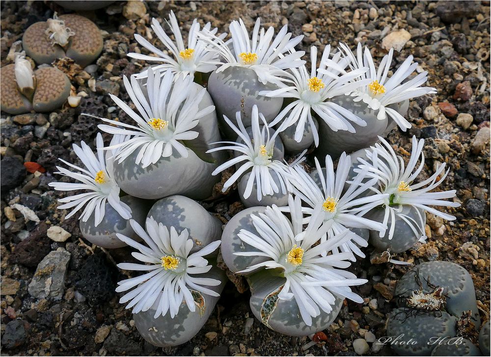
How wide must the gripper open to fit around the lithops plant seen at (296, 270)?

~1.4 inches

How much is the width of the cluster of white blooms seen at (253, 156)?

~4.3 inches

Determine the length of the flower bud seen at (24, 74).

~0.7 inches

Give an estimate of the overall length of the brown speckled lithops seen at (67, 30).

~1.2 inches

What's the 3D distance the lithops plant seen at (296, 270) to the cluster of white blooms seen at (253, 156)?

~1.4 inches

